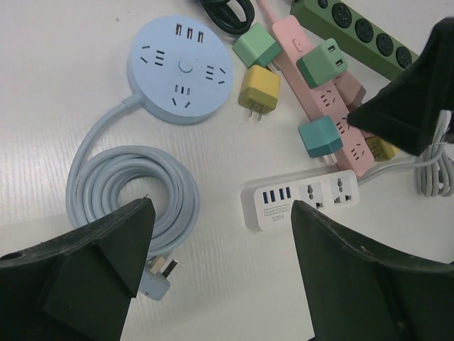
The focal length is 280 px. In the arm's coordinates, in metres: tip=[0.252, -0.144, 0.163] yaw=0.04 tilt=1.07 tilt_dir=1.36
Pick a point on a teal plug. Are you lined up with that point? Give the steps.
Teal plug: pixel (320, 136)
Going straight down, the gripper lands at: (176, 204)
Error right in the picture ≈ 0.181 m
Error up in the picture ≈ 0.085 m
Picture right, in the arm's axes = (cos(yaw), sin(yaw)) = (cos(0.04), sin(0.04)) = (0.999, 0.040)
Picture up, in the arm's axes = (-sin(yaw), cos(yaw)) = (-0.040, 0.999)
Move = error right · picture right + error up · picture up = 0.181 · (0.999, 0.040) + 0.085 · (-0.040, 0.999) = (0.177, 0.092) m
Goal = tip + move = (0.252, -0.144) + (0.177, 0.092) = (0.429, -0.052) m
Length of the move = √(0.177² + 0.092²) = 0.199 m
Lined up (within 0.02 m)? 0.199 ≥ 0.02, so no
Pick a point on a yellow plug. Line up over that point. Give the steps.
Yellow plug: pixel (259, 94)
Going straight down, the gripper lands at: (176, 204)
Error right in the picture ≈ 0.097 m
Error up in the picture ≈ 0.128 m
Picture right, in the arm's axes = (cos(yaw), sin(yaw)) = (cos(0.04), sin(0.04)) = (0.999, 0.040)
Picture up, in the arm's axes = (-sin(yaw), cos(yaw)) = (-0.040, 0.999)
Move = error right · picture right + error up · picture up = 0.097 · (0.999, 0.040) + 0.128 · (-0.040, 0.999) = (0.092, 0.132) m
Goal = tip + move = (0.252, -0.144) + (0.092, 0.132) = (0.344, -0.012) m
Length of the move = √(0.092² + 0.132²) = 0.161 m
Lined up before the move (within 0.02 m)? 0.161 ≥ 0.02, so no
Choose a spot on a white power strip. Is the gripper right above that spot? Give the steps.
White power strip: pixel (331, 192)
Going straight down, the gripper lands at: (176, 204)
Error right in the picture ≈ 0.200 m
Error up in the picture ≈ 0.018 m
Picture right, in the arm's axes = (cos(yaw), sin(yaw)) = (cos(0.04), sin(0.04)) = (0.999, 0.040)
Picture up, in the arm's axes = (-sin(yaw), cos(yaw)) = (-0.040, 0.999)
Move = error right · picture right + error up · picture up = 0.200 · (0.999, 0.040) + 0.018 · (-0.040, 0.999) = (0.199, 0.026) m
Goal = tip + move = (0.252, -0.144) + (0.199, 0.026) = (0.451, -0.118) m
Length of the move = √(0.199² + 0.026²) = 0.201 m
Lined up (within 0.02 m)? 0.201 ≥ 0.02, so no
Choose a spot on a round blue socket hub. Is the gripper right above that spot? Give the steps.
Round blue socket hub: pixel (180, 67)
Going straight down, the gripper lands at: (176, 204)
Error right in the picture ≈ 0.005 m
Error up in the picture ≈ 0.138 m
Picture right, in the arm's axes = (cos(yaw), sin(yaw)) = (cos(0.04), sin(0.04)) = (0.999, 0.040)
Picture up, in the arm's axes = (-sin(yaw), cos(yaw)) = (-0.040, 0.999)
Move = error right · picture right + error up · picture up = 0.005 · (0.999, 0.040) + 0.138 · (-0.040, 0.999) = (-0.001, 0.138) m
Goal = tip + move = (0.252, -0.144) + (-0.001, 0.138) = (0.251, -0.006) m
Length of the move = √((-0.001)² + 0.138²) = 0.138 m
Lined up (within 0.02 m)? 0.138 ≥ 0.02, so no
